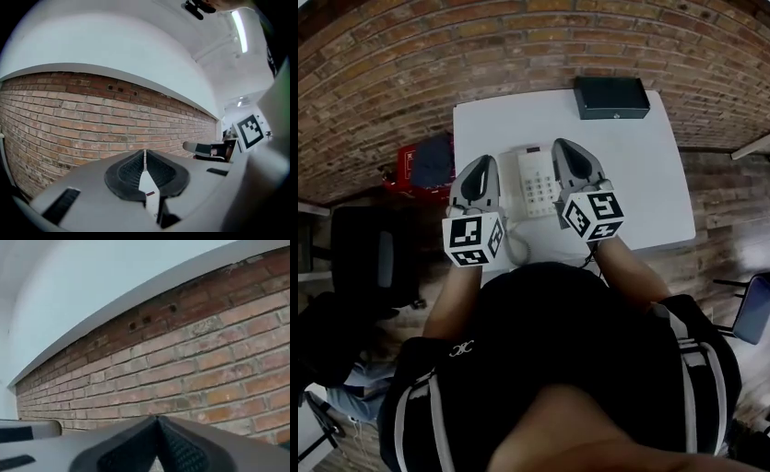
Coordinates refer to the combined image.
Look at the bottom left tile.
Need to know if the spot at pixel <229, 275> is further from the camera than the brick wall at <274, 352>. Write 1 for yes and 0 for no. 1
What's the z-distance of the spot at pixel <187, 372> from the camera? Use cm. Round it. 46 cm.
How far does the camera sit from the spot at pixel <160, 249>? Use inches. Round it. 16 in.
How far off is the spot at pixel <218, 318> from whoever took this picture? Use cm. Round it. 43 cm.
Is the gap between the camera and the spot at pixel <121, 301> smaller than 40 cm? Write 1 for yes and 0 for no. 0
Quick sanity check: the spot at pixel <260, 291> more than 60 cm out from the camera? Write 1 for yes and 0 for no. 0
